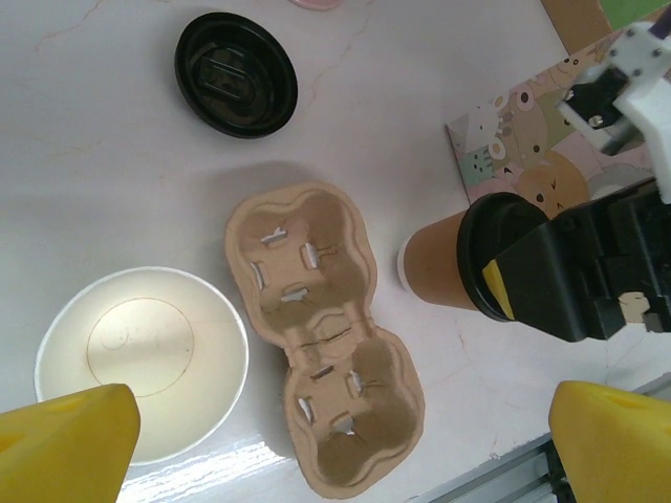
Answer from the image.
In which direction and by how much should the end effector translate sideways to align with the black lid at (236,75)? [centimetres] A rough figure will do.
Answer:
left 8 cm
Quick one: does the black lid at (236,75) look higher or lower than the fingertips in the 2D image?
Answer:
higher
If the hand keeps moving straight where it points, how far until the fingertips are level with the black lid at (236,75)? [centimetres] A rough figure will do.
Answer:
roughly 26 cm
